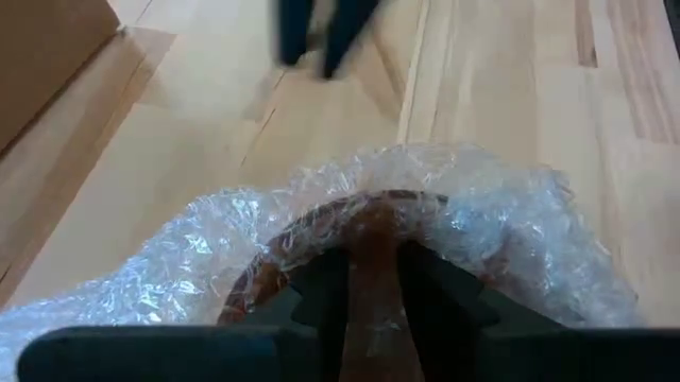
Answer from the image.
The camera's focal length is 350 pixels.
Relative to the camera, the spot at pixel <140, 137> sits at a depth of 21.5 cm.
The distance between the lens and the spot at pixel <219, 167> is 20.6 cm.
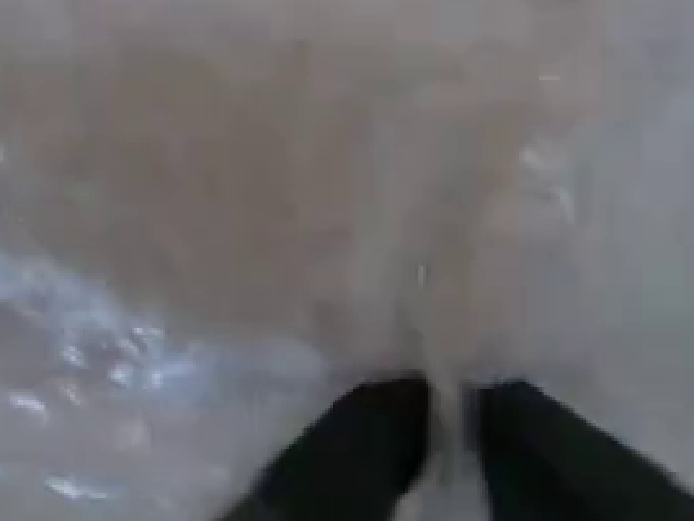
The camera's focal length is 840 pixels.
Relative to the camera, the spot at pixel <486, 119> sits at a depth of 10.6 cm.
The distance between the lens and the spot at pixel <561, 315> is 11.3 cm.
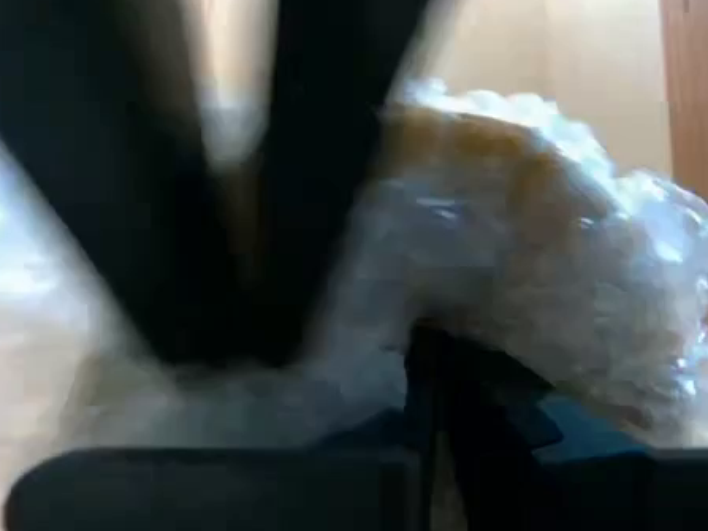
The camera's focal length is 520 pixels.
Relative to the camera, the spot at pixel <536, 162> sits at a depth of 7.2 cm.
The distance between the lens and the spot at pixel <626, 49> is 17.1 cm.
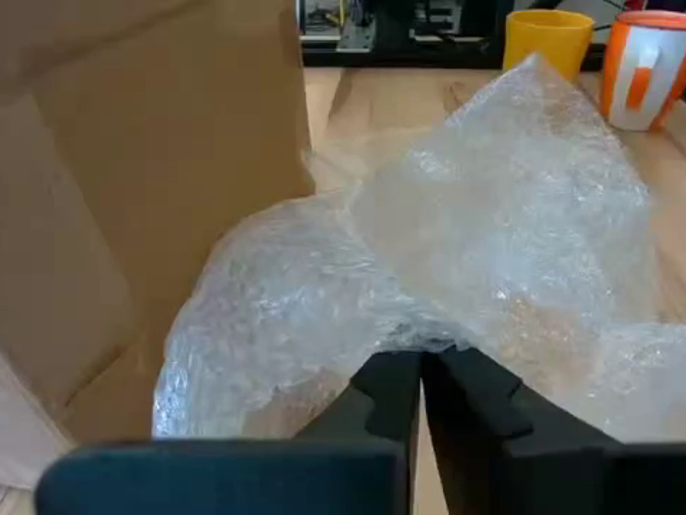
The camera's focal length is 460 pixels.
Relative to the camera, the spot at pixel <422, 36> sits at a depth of 66.5 cm.
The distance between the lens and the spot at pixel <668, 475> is 3.3 cm.
